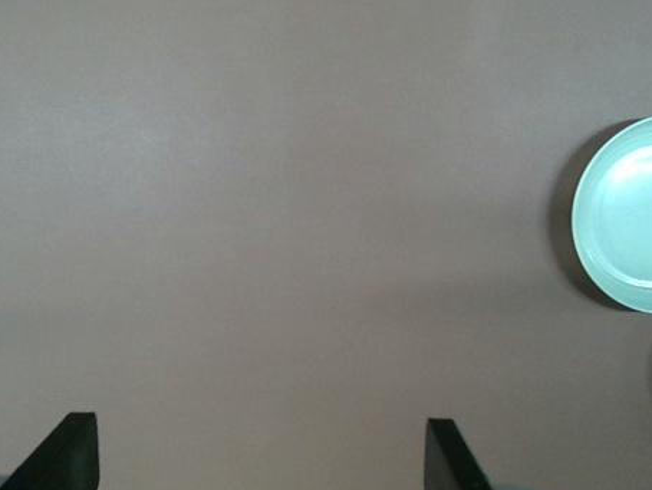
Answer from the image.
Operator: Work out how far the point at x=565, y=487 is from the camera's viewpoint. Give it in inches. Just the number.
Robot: 24.4
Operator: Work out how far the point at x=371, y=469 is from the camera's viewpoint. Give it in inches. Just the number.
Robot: 24.0
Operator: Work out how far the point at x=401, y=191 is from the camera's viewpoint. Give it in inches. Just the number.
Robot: 22.5
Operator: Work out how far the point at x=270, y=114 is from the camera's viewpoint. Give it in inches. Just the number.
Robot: 21.9
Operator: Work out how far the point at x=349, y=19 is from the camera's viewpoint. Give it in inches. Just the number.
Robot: 21.6
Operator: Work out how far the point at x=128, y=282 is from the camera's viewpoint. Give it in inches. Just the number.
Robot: 22.6
